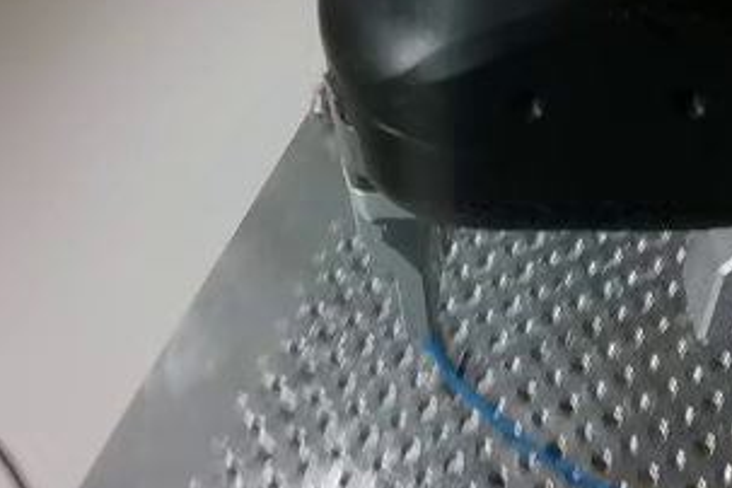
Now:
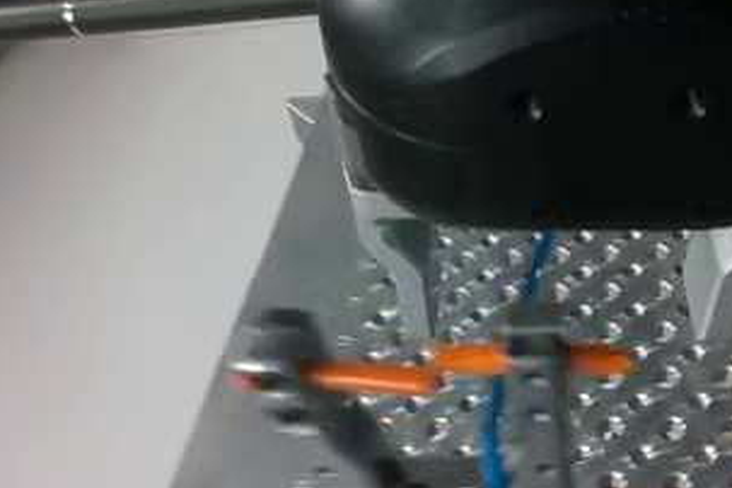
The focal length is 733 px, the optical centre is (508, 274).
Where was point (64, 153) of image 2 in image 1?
out of view
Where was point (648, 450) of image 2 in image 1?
[553, 257]
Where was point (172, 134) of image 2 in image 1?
out of view
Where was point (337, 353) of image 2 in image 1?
hidden
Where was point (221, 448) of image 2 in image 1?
[285, 188]
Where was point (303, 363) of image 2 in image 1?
moved
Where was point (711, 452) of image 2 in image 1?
[591, 267]
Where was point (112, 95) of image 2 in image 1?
out of view
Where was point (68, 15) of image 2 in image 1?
out of view
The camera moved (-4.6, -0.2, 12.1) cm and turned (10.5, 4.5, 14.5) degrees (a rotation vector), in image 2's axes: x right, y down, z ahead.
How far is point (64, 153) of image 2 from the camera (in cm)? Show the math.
Same point in image 1: out of view, so can't triangulate
Depth ~ 162.8 cm
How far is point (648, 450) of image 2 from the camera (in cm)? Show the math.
Same point in image 1: (553, 257)
Lens distortion: small
With the camera's turn undone = (553, 257) rotated by (-10.5, -4.5, -14.5) degrees = (507, 387)
Parallax in x = 507 - 648 = -141 px
Pixels from centre = 507 - 508 = -1 px
Depth = (focal length * move right - pixels from centre * move ahead) / parallax = (733 * (-4.6) - (-1) * 12.1) / (-141) = (-3371.8 - (-12.1)) / (-141) = -3359.7 / (-141) = 23.8 cm
